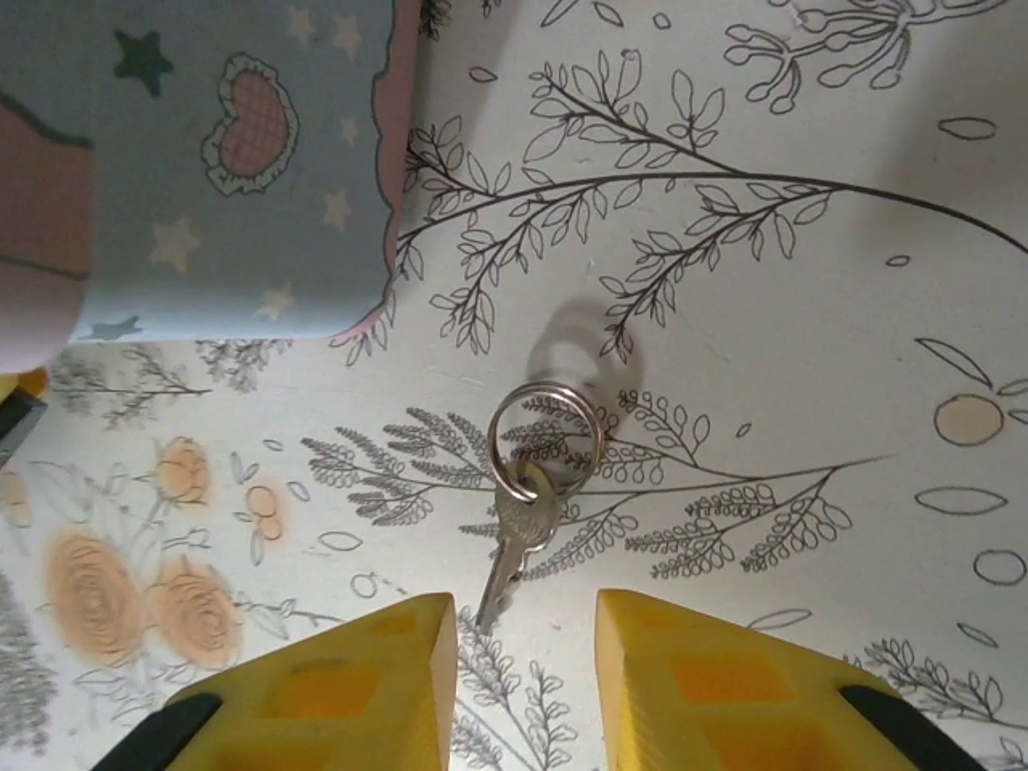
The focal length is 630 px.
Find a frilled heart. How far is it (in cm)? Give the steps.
Location: (249, 116)
Opposite edges: (235, 194), (270, 66)
Apparent size = sqrt((270 - 235)**2 + (194 - 66)**2) = 133 px
Actual size ~ 1.8 cm
Distance = focal length * actual size / apparent size = 630 * 1.8 / 133 = 8.5 cm
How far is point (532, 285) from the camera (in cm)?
11.5
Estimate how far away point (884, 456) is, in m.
0.097
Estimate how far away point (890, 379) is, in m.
0.095
